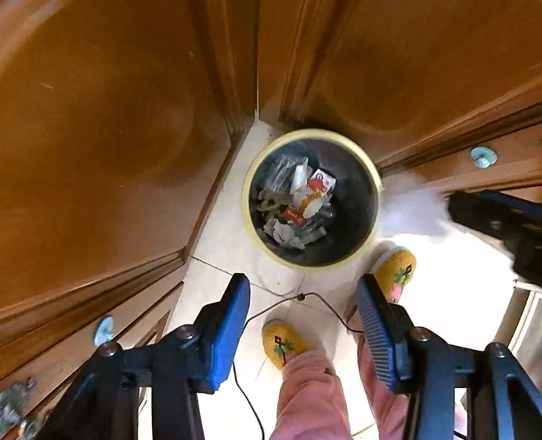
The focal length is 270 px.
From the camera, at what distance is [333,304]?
2.199 feet

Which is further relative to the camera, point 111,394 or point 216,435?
point 216,435

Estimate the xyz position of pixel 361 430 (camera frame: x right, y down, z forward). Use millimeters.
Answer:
(271, 687, 656)

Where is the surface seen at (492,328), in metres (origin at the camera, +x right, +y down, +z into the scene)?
(0.796, 0.414, 0.700)

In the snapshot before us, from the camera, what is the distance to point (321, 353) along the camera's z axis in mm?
626

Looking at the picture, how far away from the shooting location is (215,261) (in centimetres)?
65.2

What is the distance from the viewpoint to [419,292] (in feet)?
2.241

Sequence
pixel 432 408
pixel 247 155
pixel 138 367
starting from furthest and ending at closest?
pixel 247 155 > pixel 138 367 > pixel 432 408

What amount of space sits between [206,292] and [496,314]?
982 mm

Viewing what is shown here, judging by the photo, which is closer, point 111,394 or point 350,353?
point 111,394

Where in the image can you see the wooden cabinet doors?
(79,134)

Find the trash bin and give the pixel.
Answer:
(252,217)

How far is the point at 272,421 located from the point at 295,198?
65.3 centimetres

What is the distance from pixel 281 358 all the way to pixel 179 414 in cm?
62.2

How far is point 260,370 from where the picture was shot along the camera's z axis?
2.147 ft

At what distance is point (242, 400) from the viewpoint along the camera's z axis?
2.138 ft

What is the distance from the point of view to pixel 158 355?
0.070 metres

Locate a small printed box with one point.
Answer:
[322, 181]

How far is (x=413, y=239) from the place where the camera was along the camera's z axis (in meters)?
0.671

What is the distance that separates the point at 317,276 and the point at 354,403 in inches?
17.09

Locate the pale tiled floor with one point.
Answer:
(212, 240)

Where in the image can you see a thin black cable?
(252, 408)
